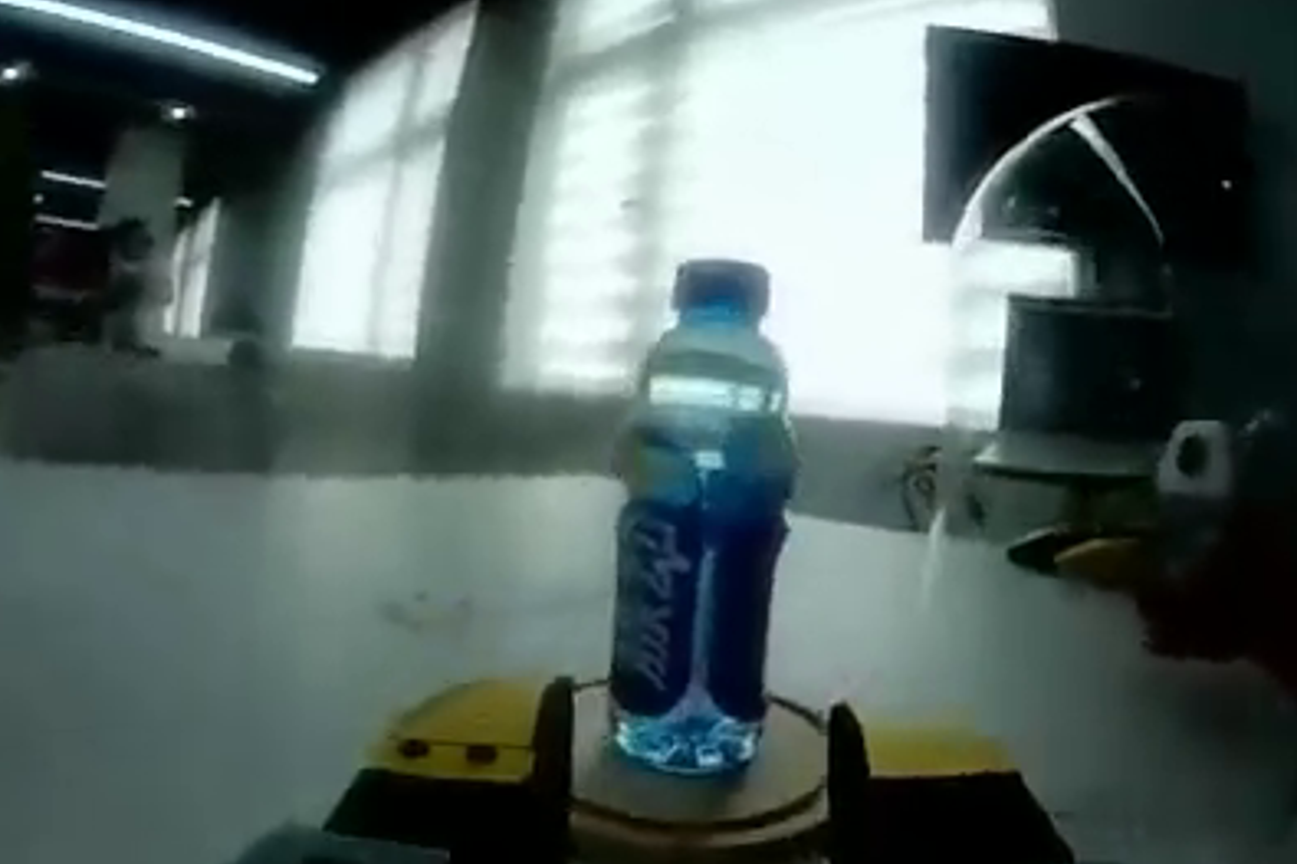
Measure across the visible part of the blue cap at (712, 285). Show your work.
Actual size ~ 3.9 cm
Opposite edges: (673, 280), (768, 293)
Apparent size = sqrt((768 - 673)**2 + (293 - 280)**2) = 96 px
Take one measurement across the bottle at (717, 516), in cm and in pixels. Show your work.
Actual size ~ 6.3 cm
Opposite edges: (623, 514), (784, 519)
Apparent size = sqrt((784 - 623)**2 + (519 - 514)**2) = 161 px
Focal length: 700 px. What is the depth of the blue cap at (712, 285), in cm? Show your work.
Depth = focal length * actual size / apparent size = 700 * 3.9 / 96 = 28.4 cm
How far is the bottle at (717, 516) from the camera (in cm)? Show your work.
Depth = focal length * actual size / apparent size = 700 * 6.3 / 161 = 27.4 cm
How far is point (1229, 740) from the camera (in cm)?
28.1
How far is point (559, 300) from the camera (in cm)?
217.1
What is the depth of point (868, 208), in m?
1.586
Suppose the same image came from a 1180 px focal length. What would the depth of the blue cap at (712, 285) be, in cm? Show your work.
Depth = focal length * actual size / apparent size = 1180 * 3.9 / 96 = 47.9 cm
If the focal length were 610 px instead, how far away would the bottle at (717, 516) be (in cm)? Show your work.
Depth = focal length * actual size / apparent size = 610 * 6.3 / 161 = 23.9 cm
